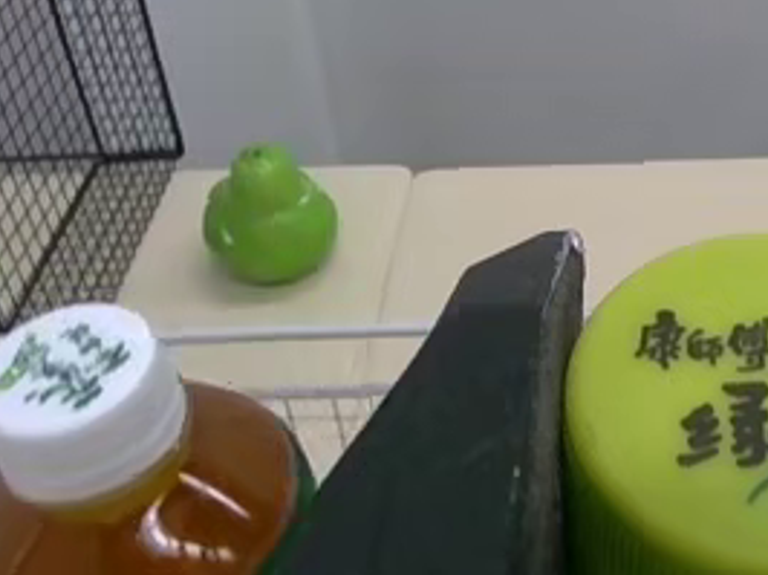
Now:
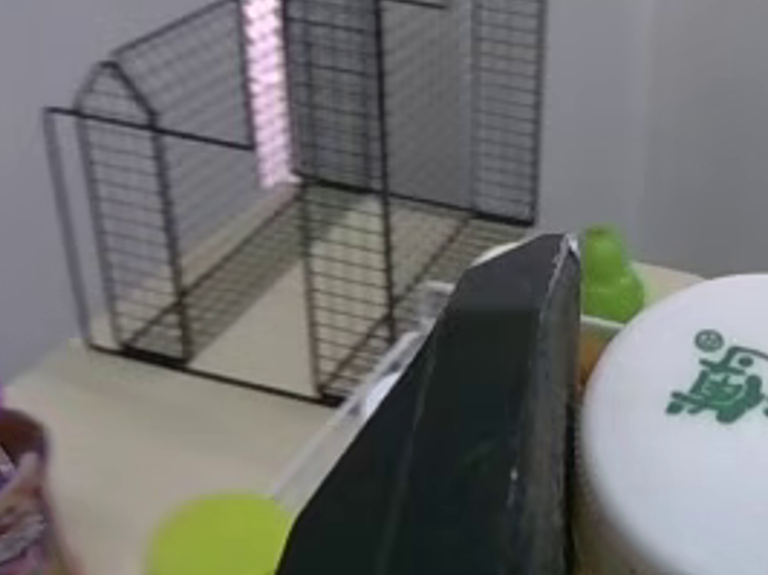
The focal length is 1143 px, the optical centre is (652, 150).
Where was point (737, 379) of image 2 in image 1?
moved
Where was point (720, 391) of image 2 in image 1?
moved
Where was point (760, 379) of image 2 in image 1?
moved
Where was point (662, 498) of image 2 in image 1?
moved
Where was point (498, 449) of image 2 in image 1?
on the gripper
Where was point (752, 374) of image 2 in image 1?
moved
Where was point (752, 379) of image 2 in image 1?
moved
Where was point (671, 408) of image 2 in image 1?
moved
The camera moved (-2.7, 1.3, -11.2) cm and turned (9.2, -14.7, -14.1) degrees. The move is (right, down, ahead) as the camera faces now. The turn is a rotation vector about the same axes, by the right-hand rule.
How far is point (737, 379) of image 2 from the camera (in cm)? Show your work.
In image 1: it moved, so can't triangulate
Depth by eye ≈ 8.3 cm
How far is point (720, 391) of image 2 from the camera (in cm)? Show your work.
In image 1: it moved, so can't triangulate
Depth by eye ≈ 8.2 cm
